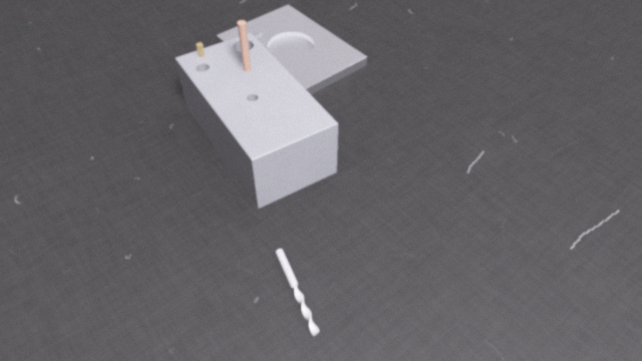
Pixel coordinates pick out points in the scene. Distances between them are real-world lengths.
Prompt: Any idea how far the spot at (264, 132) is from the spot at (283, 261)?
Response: 84mm.

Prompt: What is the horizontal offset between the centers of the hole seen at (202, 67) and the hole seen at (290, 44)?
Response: 105mm.

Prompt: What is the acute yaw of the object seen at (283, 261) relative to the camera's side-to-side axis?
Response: 67°.

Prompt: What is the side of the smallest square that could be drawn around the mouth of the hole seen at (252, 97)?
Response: 8mm.

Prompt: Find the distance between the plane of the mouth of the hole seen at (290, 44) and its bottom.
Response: 4mm.

